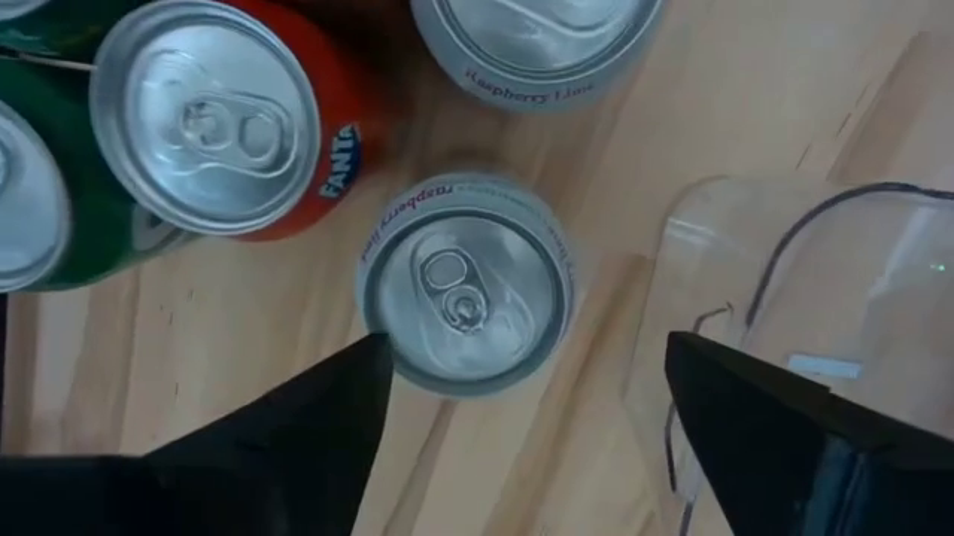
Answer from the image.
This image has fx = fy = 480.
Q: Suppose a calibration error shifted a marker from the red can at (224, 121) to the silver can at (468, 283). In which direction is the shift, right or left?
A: right
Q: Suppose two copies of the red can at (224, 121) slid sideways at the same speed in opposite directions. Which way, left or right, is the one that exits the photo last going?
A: right
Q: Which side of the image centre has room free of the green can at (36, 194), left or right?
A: right
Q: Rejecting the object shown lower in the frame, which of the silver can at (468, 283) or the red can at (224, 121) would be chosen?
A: the red can
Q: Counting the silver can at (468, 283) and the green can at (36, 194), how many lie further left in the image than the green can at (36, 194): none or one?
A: none
